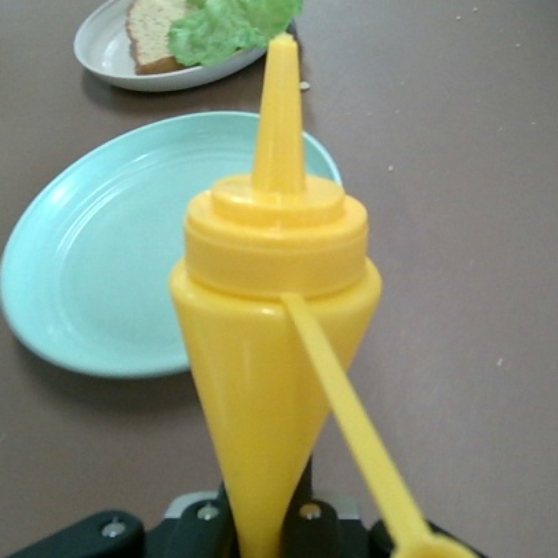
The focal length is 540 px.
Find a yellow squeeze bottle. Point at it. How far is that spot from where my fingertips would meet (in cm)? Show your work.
Where the fingertips would meet: pixel (275, 474), depth ≈ 16.4 cm
Yellow squeeze bottle: pixel (277, 230), depth ≈ 9.9 cm
Ahead = object depth − fingertip depth = 9.9 − 16.4 = -6.5 cm
Right of the fingertips ≈ 0.5 cm
Down from the fingertips ≈ -6.9 cm
Distance = √(ahead² + right² + down²) = √((-6.5)² + 0.5² + (-6.9)²) = 9.5 cm
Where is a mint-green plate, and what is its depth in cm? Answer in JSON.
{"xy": [94, 247], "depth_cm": 32.7}
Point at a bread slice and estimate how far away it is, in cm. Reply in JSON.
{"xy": [152, 13], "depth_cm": 48.2}
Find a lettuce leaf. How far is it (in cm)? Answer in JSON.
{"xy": [247, 6], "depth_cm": 40.9}
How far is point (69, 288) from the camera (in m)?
0.307
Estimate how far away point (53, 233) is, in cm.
32.9
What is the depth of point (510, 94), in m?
0.368
